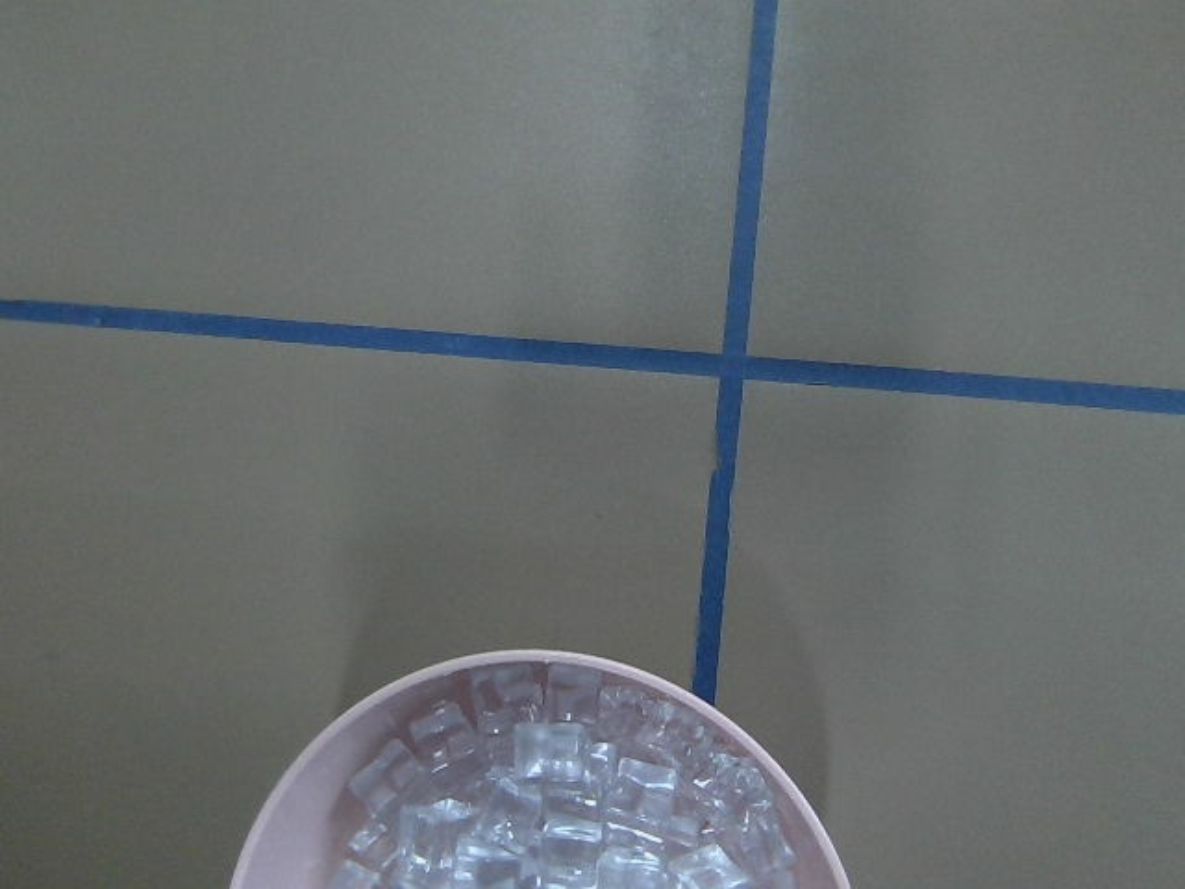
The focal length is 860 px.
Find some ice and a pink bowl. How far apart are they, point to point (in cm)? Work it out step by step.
Ice: pixel (548, 749), depth ≈ 29.5 cm
Pink bowl: pixel (306, 819), depth ≈ 29.8 cm
Difference across the image ≈ 8.8 cm
Depth difference = 29.8 − 29.5 = 0.3 cm
Distance = √(difference across the image² + depth difference²) = √(8.8² + 0.3²) = 8.8 cm
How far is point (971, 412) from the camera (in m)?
0.358
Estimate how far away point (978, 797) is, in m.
0.347
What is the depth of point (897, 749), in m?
0.351
